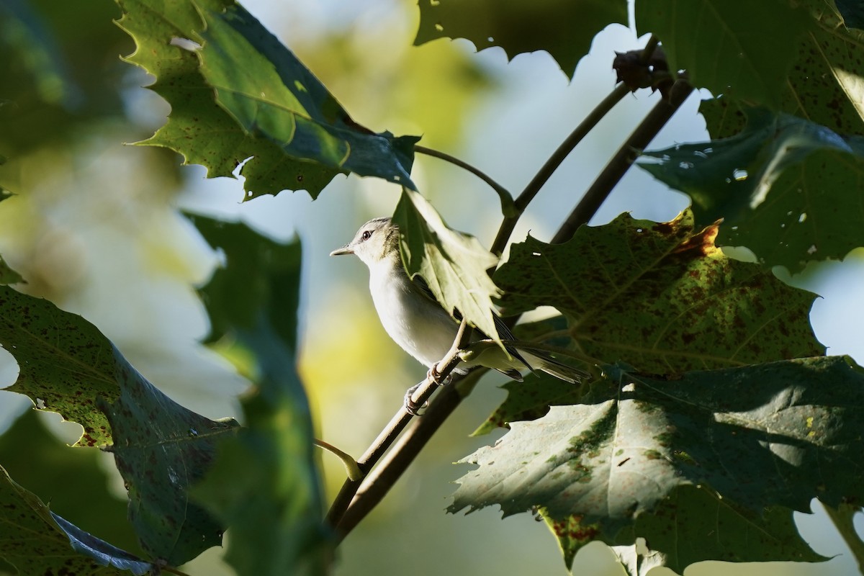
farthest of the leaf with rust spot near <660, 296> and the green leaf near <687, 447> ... leaf with rust spot
